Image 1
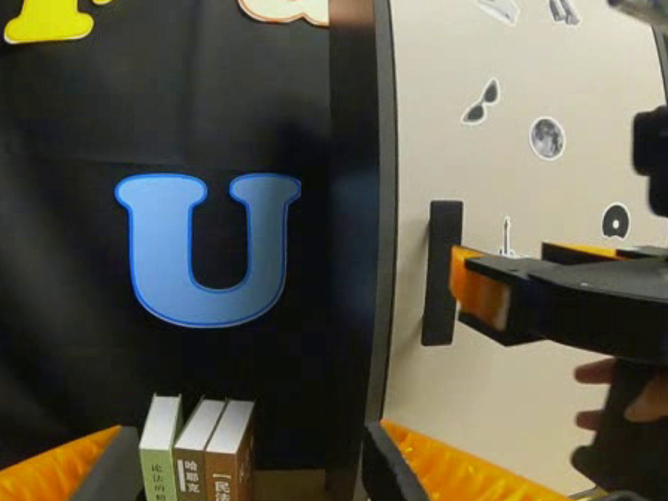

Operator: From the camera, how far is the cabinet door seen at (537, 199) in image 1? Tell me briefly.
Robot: About 458 mm.
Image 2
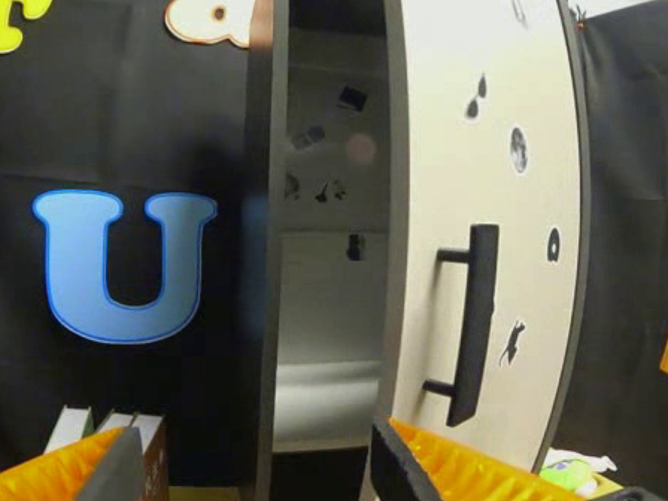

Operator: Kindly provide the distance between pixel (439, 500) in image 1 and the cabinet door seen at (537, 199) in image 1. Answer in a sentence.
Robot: I'd say 416 mm.
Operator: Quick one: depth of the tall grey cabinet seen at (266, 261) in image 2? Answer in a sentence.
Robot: I'd estimate 452 mm.
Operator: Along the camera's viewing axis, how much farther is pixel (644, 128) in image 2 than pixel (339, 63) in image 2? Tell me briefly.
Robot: Roughly 320 mm farther from the camera.
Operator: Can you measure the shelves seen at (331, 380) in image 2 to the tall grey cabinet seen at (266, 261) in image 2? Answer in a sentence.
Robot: The distance is about 356 mm.
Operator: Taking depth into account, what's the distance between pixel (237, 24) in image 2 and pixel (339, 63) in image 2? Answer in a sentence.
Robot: The distance is about 233 mm.
